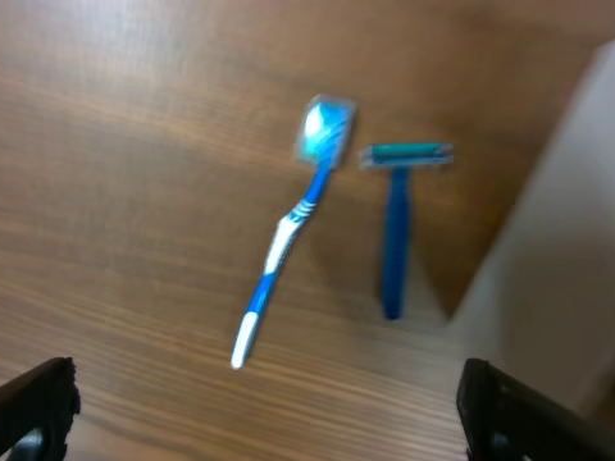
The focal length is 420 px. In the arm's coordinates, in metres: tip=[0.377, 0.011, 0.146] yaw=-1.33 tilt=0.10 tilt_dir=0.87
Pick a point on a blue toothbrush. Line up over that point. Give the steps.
Blue toothbrush: pixel (327, 121)
Spot straight below the gripper: (285, 188)
Gap right in the picture ≈ 0.022 m
Gap up in the picture ≈ 0.039 m
Picture right, in the arm's axes = (cos(yaw), sin(yaw)) = (cos(-1.33), sin(-1.33)) = (0.238, -0.971)
Picture up, in the arm's axes = (-sin(yaw), cos(yaw)) = (0.971, 0.238)
Move = gap right × picture right + gap up × picture up = 0.022 × (0.238, -0.971) + 0.039 × (0.971, 0.238) = (0.043, -0.012) m
Target = tip + move = (0.377, 0.011) + (0.043, -0.012) = (0.420, -0.001) m
Length of the move = √(0.043² + (-0.012)²) = 0.045 m
Lined up to begin with (within 0.02 m)? 0.045 ≥ 0.02, so no
